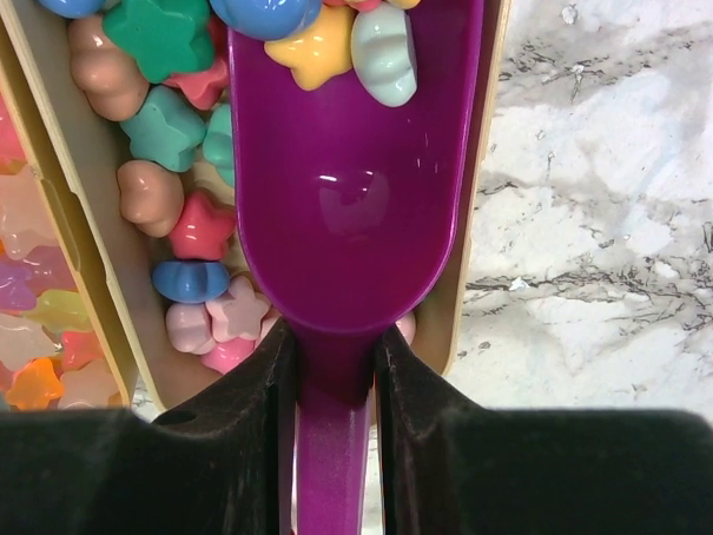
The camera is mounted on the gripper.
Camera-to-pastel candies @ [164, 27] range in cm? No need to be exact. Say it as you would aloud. Ten centimetres
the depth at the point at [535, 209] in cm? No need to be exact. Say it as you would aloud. Nineteen centimetres
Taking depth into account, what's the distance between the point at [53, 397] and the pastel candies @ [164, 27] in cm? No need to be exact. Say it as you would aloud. Thirteen centimetres
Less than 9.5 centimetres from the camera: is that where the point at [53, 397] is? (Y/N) N
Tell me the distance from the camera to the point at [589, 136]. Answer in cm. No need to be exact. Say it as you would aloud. Seventeen centimetres
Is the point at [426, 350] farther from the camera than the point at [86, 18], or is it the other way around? The point at [426, 350]
